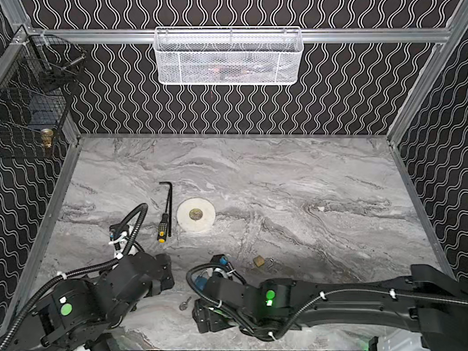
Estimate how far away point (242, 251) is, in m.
0.943
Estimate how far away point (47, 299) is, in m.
0.475
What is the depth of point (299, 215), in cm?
102.2
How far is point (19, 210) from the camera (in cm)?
92.8
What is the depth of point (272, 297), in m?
0.557
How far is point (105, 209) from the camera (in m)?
1.038
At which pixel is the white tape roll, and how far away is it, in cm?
(208, 214), 101.1 cm
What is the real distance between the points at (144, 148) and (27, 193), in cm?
39.4
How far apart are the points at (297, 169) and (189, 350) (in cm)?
64.1
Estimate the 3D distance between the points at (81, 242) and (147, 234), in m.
0.190
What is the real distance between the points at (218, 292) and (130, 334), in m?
0.369
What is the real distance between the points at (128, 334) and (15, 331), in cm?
40.6
